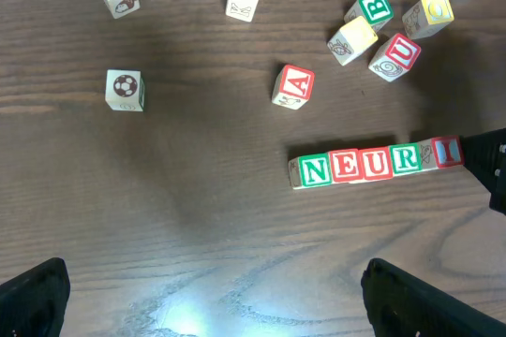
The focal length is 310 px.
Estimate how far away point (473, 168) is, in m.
0.277
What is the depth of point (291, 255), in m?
0.304
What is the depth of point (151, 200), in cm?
29.9
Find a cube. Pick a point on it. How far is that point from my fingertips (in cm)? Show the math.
Where the fingertips would meet: pixel (209, 276), depth ~ 9.5 cm
Cube: pixel (124, 95), depth ~ 27.6 cm
Forward = object depth - fingertip depth = 27.6 - 9.5 = 18.1 cm
Right of the fingertips ~ -8.0 cm
Down from the fingertips ~ -10.1 cm
Total distance = sqrt(forward**2 + right**2 + down**2) = sqrt(18.1**2 + (-8.0)**2 + (-10.1)**2) = 22.2 cm
